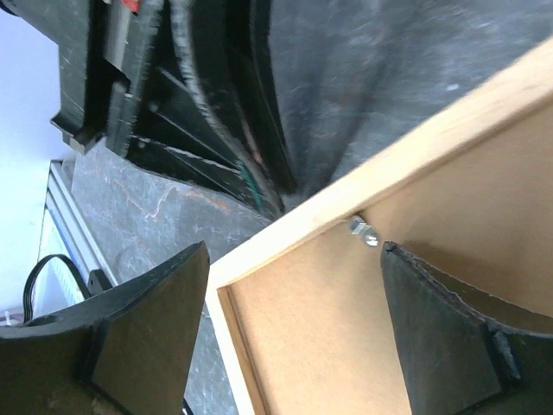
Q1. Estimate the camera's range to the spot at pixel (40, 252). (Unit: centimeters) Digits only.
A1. 60.7

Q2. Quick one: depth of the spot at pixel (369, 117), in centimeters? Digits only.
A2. 17.2

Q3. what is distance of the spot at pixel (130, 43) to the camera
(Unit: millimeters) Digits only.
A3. 117

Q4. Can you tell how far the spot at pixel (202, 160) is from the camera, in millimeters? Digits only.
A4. 175

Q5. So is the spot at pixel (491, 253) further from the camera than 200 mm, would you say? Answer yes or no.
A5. no

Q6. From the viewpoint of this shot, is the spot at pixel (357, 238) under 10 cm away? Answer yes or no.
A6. no

